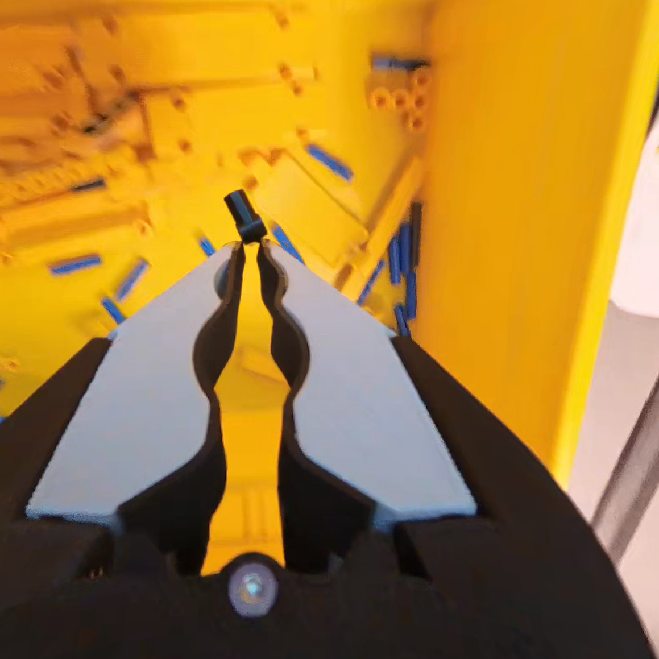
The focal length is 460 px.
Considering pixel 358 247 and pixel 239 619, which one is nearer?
pixel 239 619

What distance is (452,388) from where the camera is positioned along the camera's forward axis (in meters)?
0.089

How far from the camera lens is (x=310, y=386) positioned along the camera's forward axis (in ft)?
0.280

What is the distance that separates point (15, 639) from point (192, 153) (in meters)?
0.168

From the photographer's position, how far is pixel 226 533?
0.181 m

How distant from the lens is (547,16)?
13.0cm

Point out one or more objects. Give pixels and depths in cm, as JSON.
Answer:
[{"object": "yellow bin", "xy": [510, 160], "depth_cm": 15.3}, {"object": "small black connector", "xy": [244, 216], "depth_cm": 13.4}]

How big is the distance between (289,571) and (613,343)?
0.261 metres

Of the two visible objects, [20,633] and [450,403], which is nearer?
[20,633]

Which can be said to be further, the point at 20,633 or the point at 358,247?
the point at 358,247

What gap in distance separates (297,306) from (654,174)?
0.669 feet

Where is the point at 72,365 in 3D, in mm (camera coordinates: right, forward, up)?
(-49, 82, -7)

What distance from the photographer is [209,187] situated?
192 mm

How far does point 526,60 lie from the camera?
0.461 feet

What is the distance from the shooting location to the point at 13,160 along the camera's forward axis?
166mm

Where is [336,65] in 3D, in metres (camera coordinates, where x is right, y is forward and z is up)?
(0.002, 0.183, 0.109)

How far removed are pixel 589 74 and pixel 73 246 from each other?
18.8 cm

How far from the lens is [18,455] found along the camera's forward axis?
6.6 cm
